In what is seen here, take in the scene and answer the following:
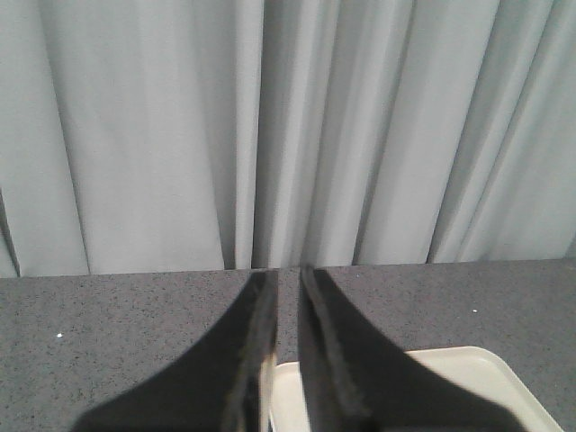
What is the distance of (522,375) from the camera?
0.548 metres

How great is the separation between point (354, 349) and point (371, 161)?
611mm

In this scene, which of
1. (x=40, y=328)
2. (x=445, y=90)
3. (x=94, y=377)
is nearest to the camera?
(x=94, y=377)

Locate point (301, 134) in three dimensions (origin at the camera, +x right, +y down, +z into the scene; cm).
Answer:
(1.9, -8.7, 62.3)

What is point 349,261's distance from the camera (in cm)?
74.2

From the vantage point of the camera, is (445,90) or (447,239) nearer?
(445,90)

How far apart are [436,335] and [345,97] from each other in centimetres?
35.0

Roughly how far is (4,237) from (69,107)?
7.71 inches

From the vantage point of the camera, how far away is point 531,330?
630 millimetres

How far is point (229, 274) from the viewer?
26.54 inches

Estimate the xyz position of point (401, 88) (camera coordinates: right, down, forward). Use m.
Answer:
(0.167, -0.159, 0.655)

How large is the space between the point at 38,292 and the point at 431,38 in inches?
25.03

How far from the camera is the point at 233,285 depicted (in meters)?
0.650

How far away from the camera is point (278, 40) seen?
0.583 meters

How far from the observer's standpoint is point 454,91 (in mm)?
635

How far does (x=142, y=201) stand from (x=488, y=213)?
0.558m

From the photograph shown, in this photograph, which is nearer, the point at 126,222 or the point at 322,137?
the point at 126,222

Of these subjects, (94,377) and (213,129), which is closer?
(94,377)

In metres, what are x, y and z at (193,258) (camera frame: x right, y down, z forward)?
(-0.144, 0.095, 0.665)

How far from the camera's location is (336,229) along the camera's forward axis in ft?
2.318

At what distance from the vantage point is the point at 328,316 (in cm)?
9.0

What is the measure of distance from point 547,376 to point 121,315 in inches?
21.27

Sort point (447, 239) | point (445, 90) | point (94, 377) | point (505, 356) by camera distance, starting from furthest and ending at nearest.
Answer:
point (447, 239)
point (445, 90)
point (505, 356)
point (94, 377)
